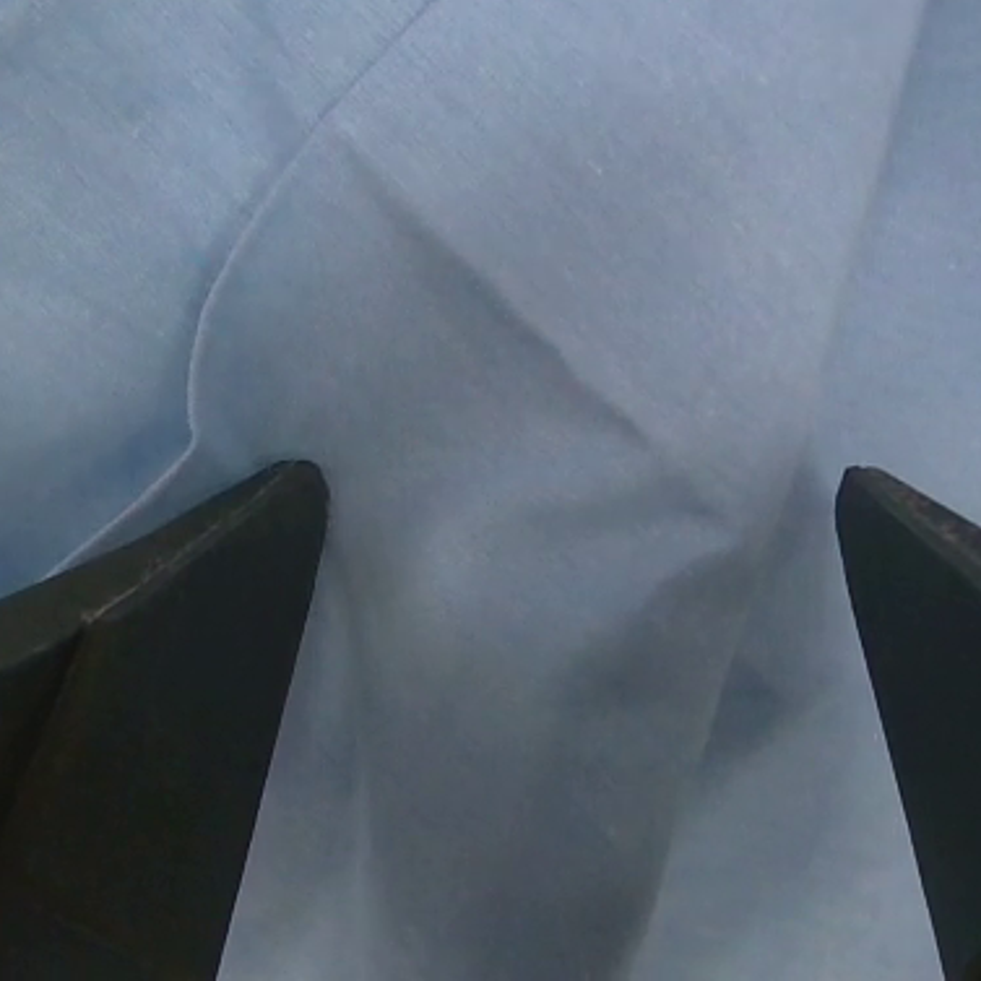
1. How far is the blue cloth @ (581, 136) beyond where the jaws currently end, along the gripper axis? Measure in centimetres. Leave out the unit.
3.7
